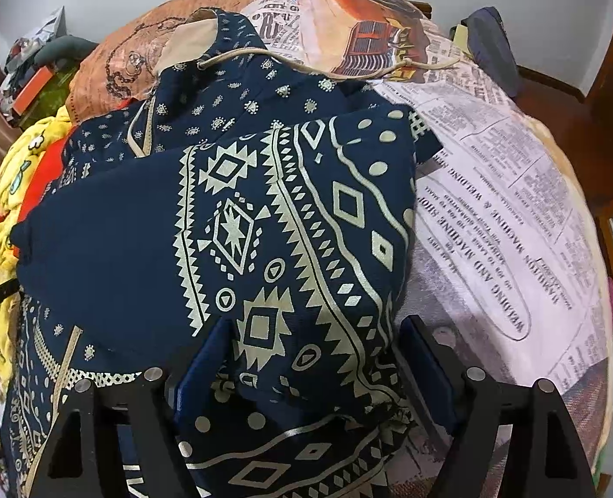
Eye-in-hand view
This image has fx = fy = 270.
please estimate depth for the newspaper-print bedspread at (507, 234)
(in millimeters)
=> 117 millimeters
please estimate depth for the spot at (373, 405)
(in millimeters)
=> 87 millimeters
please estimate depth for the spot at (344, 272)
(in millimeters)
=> 100 millimeters
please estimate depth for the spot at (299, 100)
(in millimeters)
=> 161 millimeters
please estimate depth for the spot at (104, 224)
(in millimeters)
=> 160 millimeters
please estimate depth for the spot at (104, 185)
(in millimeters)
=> 172 millimeters
